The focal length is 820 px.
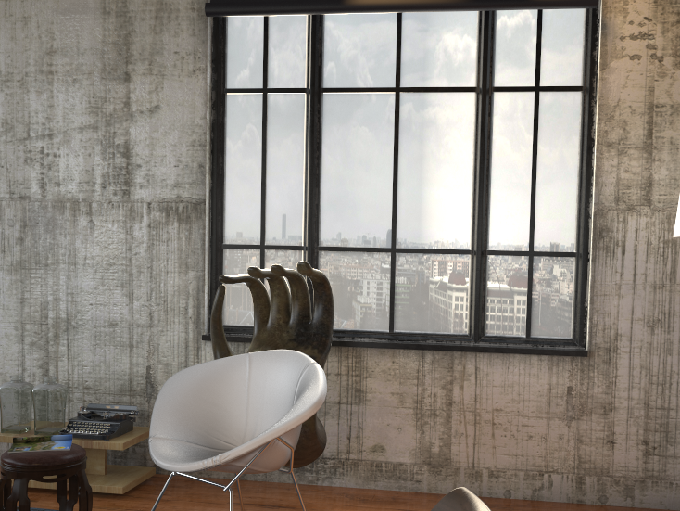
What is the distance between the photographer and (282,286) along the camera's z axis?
498 centimetres

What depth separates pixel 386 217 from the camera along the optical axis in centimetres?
541

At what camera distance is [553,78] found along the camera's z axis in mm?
5195

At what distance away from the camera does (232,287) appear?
221 inches

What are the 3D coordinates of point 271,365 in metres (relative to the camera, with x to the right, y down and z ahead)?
(-0.35, 0.57, 4.27)

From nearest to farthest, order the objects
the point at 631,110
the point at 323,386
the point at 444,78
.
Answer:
1. the point at 323,386
2. the point at 631,110
3. the point at 444,78

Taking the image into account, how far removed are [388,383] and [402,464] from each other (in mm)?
536

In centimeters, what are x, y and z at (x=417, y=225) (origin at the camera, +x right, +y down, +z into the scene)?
(51, -19, 537)

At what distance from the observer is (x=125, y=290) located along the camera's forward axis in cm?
566

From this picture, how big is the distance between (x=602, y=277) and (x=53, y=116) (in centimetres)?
381

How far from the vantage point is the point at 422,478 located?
5247 millimetres

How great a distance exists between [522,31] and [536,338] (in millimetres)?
1944

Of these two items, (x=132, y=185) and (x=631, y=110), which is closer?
(x=631, y=110)

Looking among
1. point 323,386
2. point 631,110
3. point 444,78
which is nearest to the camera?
point 323,386

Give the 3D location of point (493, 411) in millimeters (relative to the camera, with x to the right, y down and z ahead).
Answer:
(980, 994, 5159)

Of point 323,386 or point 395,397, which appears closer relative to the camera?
point 323,386

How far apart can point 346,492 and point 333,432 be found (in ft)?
1.31

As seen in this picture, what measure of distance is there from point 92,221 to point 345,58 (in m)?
2.03

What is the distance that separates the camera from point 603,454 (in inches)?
198

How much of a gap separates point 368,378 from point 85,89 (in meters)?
2.73

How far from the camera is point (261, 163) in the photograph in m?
5.57

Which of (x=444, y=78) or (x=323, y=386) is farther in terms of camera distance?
(x=444, y=78)

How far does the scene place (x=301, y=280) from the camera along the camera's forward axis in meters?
4.90
